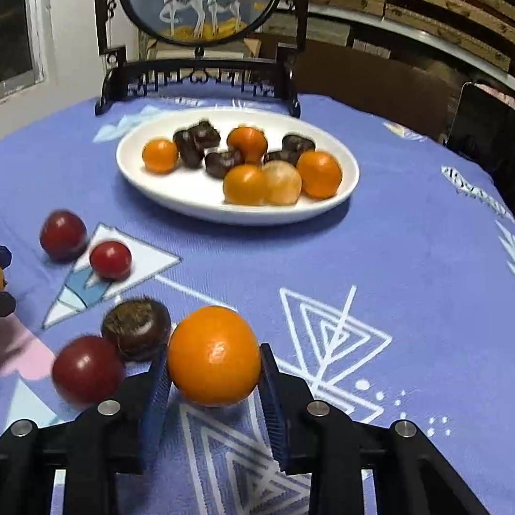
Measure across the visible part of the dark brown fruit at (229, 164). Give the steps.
Real size: about 3.9 cm
Edges: (205, 166), (244, 163)
Apparent size = sqrt((244 - 205)^2 + (166 - 163)^2) = 39 px
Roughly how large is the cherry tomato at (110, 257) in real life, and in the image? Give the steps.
Real size: about 2.7 cm
Edges: (110, 240), (110, 279)
Apparent size = 279 - 240 = 39 px
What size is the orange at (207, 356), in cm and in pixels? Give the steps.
Real size: about 3.5 cm
Edges: (167, 362), (259, 349)
Apparent size = sqrt((259 - 167)^2 + (362 - 349)^2) = 93 px
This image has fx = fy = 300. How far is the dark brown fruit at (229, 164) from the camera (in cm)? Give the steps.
Distance = focal length * real size / apparent size = 300 * 3.9 / 39 = 30.0 cm
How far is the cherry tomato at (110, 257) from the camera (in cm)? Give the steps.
Distance = focal length * real size / apparent size = 300 * 2.7 / 39 = 20.8 cm
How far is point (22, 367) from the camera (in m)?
0.157
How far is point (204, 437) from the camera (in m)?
0.138
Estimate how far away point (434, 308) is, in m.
0.191
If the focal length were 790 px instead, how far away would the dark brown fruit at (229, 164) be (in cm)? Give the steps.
Distance = focal length * real size / apparent size = 790 * 3.9 / 39 = 79.0 cm
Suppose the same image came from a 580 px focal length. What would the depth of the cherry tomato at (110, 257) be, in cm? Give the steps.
Distance = focal length * real size / apparent size = 580 * 2.7 / 39 = 40.2 cm
